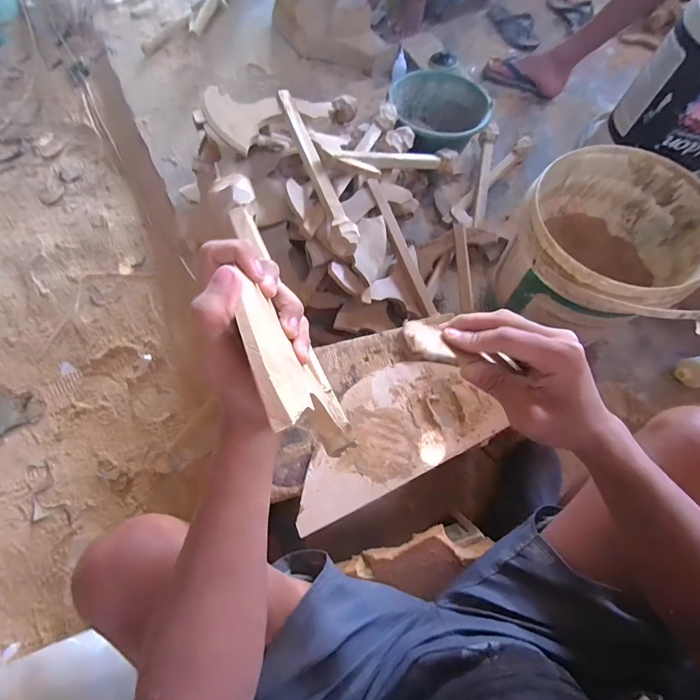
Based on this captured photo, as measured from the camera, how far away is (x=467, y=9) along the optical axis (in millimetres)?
1282

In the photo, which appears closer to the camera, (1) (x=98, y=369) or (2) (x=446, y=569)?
(2) (x=446, y=569)

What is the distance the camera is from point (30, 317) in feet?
3.263

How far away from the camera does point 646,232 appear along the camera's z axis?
71.0 centimetres

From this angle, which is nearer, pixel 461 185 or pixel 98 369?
pixel 98 369

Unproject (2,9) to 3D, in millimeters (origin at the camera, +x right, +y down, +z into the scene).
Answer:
(-1238, -1210, 1298)

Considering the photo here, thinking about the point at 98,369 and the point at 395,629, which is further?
the point at 98,369

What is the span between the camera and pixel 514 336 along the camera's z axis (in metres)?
0.277

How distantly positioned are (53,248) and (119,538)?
110.6cm

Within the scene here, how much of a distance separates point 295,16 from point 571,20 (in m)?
0.939

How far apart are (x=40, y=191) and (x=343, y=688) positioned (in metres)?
1.514

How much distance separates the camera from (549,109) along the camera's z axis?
3.841ft

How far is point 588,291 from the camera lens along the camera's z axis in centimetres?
55.1

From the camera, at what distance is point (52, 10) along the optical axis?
4.196ft

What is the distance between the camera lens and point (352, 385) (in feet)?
2.055

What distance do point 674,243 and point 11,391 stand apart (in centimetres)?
150.1

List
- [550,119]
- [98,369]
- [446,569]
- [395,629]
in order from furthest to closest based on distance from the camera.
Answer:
[550,119] > [98,369] > [446,569] > [395,629]

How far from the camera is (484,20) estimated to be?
1302mm

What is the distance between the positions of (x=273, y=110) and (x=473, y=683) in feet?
3.008

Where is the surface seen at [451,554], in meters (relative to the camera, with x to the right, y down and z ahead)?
(0.147, 0.297, 0.530)

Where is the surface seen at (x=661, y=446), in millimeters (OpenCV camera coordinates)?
(305, 94, 357)

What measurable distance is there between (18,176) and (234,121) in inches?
39.46

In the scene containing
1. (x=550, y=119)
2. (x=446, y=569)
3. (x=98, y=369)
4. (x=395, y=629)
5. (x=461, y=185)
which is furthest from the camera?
(x=550, y=119)
